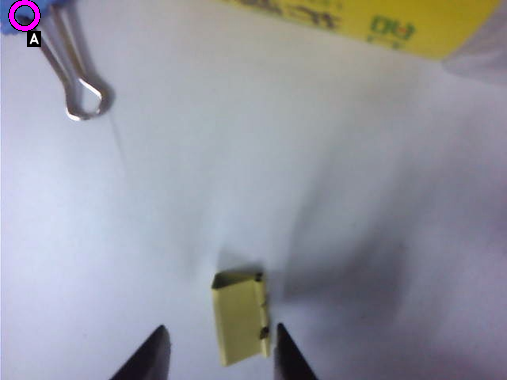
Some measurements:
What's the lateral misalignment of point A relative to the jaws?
0.062 m left
